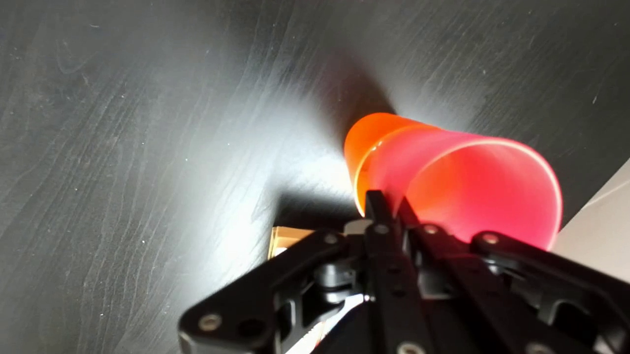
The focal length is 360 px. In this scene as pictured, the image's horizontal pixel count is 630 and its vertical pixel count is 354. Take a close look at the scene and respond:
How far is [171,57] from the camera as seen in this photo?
10.22 inches

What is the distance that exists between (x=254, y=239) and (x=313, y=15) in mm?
193

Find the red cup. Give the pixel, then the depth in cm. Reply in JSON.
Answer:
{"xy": [511, 189], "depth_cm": 17.5}

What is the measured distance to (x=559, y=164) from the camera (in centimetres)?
33.9

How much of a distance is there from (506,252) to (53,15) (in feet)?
0.977

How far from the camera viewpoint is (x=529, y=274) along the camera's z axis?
0.106m

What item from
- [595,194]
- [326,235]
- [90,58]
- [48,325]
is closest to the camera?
[326,235]

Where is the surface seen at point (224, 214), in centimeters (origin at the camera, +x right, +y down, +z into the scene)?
(-8.1, 3.1, 31.3)

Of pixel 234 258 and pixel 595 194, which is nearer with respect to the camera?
pixel 234 258

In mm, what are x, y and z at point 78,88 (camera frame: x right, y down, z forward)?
(-172, -64, 259)

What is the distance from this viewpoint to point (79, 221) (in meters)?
0.298

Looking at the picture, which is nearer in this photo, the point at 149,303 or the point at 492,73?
the point at 492,73

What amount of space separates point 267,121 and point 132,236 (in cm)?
15.4

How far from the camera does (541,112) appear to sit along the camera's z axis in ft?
1.035

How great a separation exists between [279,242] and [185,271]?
109 mm

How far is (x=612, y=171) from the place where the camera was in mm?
348

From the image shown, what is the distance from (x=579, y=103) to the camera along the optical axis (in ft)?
1.040

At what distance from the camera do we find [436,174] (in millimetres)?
227
